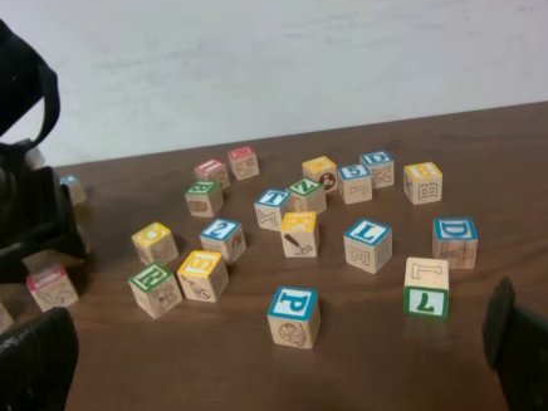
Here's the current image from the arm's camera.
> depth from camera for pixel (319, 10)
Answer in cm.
Pixel (319, 10) sits about 52.7 cm away.
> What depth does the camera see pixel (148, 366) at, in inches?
11.9 in or so.
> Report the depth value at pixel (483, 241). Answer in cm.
Approximately 35.7 cm.
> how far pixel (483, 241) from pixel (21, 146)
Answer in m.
~0.390 m
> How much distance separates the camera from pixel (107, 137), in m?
Pixel (107, 137) sits about 0.635 m away.
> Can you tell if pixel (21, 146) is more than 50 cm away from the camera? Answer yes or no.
No
